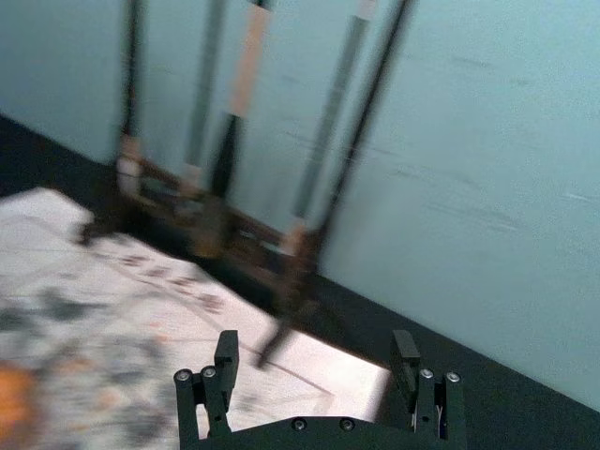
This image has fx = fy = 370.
> Say which is nearer to the lens: the spot at pixel (475, 211) or the spot at pixel (315, 412).
the spot at pixel (315, 412)
> Next, the distance between the spot at pixel (109, 93) and the spot at pixel (461, 292).
roughly 546 millimetres
> Is it the case that the spot at pixel (461, 292) lies farther from the camera than the spot at pixel (202, 101)? Yes or no?
yes
> Need depth of the spot at pixel (197, 130) from the camera.
roughly 350 millimetres
> Please tell me the depth of the spot at pixel (139, 412) as seen from the camera.
roughly 270 millimetres
> So how far away from us is the spot at pixel (109, 93) in this picture?
roughly 535 millimetres
